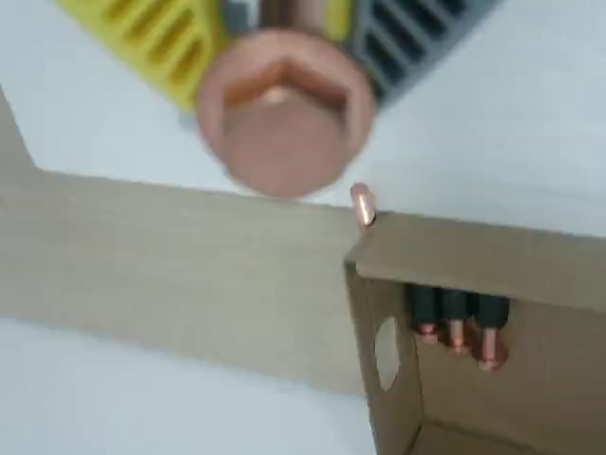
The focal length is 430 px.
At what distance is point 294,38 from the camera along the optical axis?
7.7cm

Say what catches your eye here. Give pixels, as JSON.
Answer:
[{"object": "copper bolt", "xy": [282, 114]}]

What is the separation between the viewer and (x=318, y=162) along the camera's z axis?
8.6 centimetres

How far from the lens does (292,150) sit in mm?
83

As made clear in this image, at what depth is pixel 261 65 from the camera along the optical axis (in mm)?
77
